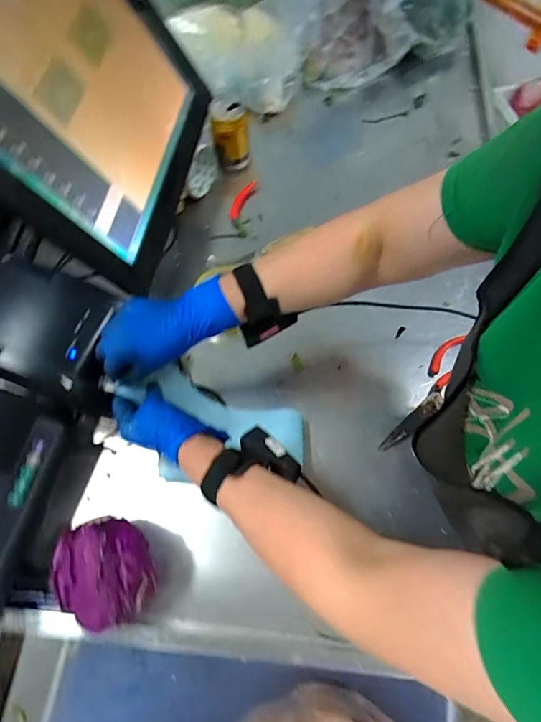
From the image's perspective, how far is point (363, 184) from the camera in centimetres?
77.9

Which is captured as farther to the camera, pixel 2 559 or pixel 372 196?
pixel 372 196

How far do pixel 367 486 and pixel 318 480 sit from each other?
0.06m

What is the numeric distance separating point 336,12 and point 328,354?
2.154 feet

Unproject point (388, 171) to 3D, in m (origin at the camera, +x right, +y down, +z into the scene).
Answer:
(0.226, -0.364, 0.788)

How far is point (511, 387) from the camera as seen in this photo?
10.94 inches

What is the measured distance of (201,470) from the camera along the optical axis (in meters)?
0.39

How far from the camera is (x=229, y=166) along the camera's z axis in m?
0.77

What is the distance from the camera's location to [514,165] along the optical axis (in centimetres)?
28.5

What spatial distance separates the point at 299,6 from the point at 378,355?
2.565ft

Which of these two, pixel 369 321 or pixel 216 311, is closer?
pixel 216 311

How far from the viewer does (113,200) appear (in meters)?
0.53

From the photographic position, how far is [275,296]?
0.43 meters

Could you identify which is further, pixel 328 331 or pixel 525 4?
pixel 525 4

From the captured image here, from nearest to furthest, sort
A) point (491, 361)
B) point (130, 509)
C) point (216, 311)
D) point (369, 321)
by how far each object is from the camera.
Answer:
point (491, 361) → point (216, 311) → point (130, 509) → point (369, 321)

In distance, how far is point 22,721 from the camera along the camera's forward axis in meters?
0.69

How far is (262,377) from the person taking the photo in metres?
0.61

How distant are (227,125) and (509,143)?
0.55 metres

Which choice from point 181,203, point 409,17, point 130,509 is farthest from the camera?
point 409,17

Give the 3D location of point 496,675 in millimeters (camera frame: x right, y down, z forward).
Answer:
(99, 137, 179)

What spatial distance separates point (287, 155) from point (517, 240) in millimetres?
641

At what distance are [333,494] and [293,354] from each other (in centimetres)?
20.4

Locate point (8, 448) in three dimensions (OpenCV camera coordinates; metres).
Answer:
(-0.298, 0.099, 0.468)
